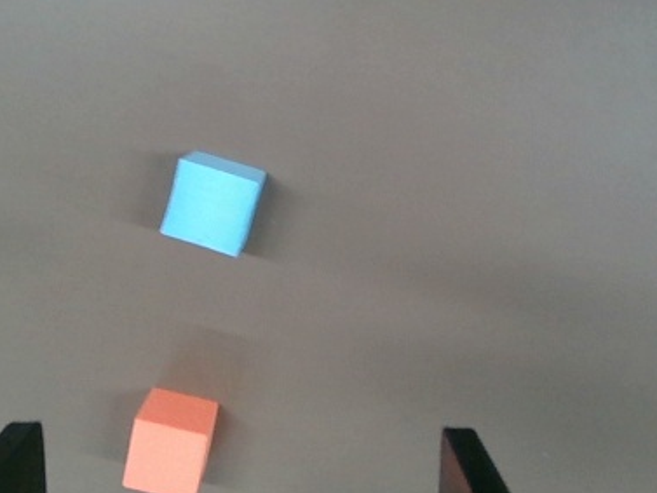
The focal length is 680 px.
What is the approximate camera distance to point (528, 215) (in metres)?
0.566

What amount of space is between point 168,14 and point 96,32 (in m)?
0.060

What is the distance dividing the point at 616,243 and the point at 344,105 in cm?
25.4

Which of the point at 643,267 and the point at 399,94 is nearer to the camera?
the point at 399,94

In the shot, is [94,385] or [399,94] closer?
[399,94]

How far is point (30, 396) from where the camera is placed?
606mm

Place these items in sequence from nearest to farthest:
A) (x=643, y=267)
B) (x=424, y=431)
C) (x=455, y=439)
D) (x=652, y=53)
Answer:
(x=455, y=439), (x=652, y=53), (x=643, y=267), (x=424, y=431)

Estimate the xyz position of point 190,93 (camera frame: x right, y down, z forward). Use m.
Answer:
(-0.113, -0.125, 0.538)

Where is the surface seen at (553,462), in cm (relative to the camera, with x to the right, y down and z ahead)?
(19.9, 19.1, 62.4)

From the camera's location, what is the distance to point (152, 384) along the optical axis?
1.981 ft

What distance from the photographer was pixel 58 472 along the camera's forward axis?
2.053 feet

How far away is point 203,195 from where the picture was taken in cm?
49.9

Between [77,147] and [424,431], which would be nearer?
[77,147]

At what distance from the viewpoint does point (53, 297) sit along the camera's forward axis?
0.582 meters

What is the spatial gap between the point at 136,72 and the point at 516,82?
1.005 feet

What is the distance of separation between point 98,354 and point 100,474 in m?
0.119

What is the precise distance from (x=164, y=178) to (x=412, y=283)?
8.91 inches

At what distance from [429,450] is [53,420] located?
341 millimetres

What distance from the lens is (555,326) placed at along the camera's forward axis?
591 mm

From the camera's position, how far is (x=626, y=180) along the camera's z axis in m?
0.559

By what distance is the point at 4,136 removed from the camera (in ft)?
1.787

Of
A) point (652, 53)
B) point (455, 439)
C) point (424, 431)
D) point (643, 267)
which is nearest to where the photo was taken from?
point (455, 439)

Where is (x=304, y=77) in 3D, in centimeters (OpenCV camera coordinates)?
(-2.0, -13.6, 53.5)
